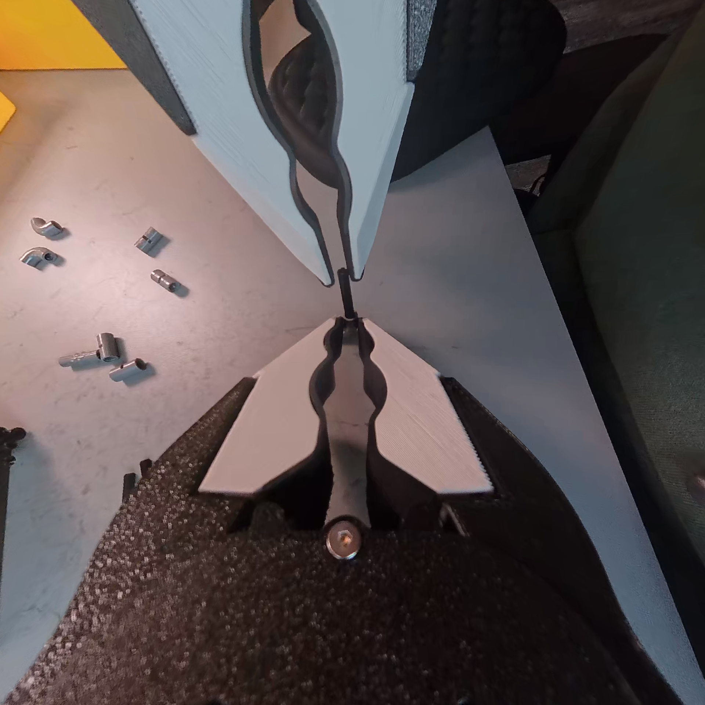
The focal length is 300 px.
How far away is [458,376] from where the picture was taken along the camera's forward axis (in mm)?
147

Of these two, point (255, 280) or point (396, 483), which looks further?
point (255, 280)

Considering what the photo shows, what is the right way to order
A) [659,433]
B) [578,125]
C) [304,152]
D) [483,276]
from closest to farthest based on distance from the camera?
1. [659,433]
2. [483,276]
3. [304,152]
4. [578,125]

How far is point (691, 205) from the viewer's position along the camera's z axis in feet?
0.323

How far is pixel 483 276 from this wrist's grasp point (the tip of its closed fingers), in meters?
0.075

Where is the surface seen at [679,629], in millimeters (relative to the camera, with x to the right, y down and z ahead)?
(122, 104, 111)

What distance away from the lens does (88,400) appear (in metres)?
0.170

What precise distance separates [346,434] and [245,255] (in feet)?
0.406

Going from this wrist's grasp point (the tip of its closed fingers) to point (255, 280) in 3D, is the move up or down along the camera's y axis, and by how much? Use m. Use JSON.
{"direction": "up", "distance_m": 0.029}

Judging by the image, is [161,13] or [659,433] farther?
[659,433]

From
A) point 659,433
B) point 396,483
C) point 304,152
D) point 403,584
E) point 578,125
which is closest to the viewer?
point 403,584

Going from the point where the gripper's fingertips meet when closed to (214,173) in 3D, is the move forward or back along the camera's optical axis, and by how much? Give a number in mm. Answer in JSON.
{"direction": "forward", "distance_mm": 50}

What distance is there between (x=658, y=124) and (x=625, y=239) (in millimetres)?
40

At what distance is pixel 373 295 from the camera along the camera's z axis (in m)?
0.164

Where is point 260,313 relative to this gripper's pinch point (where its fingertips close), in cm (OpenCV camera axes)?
(-5.3, -0.8, 1.8)

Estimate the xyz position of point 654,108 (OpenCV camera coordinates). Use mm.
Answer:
(116, -94, 114)

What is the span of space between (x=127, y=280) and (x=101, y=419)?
8.7 centimetres

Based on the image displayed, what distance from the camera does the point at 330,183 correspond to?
0.185 metres

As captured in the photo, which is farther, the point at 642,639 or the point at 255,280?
the point at 255,280

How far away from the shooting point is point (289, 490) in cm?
6.6

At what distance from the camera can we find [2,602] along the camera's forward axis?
14.6cm

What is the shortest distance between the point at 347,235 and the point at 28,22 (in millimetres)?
337

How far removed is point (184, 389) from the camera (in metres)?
0.164

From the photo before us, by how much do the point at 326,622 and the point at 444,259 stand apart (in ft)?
0.529

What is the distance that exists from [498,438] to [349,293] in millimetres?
89

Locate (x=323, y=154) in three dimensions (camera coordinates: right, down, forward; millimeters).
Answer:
(-17, -118, 176)

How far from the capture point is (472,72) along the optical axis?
0.170 meters
